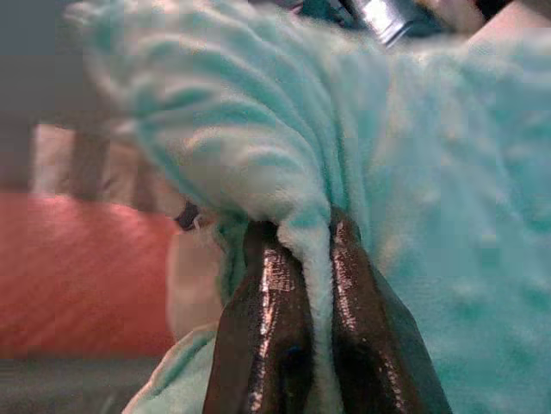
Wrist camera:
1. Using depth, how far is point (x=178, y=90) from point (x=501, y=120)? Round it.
5 in.
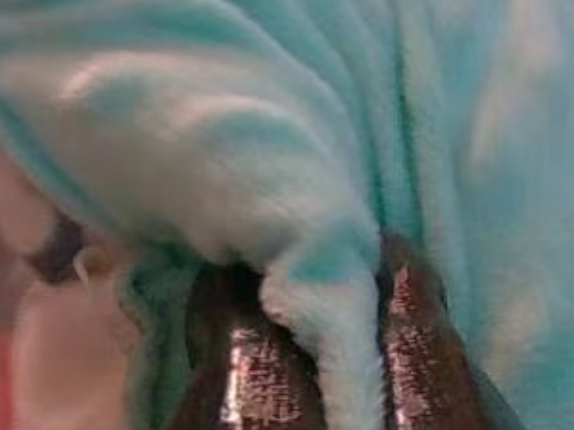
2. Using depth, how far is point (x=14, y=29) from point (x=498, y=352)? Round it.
3 in.
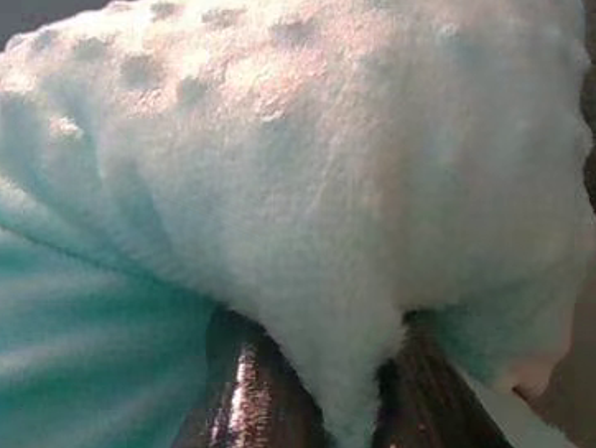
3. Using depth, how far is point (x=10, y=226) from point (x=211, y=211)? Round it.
2 in.
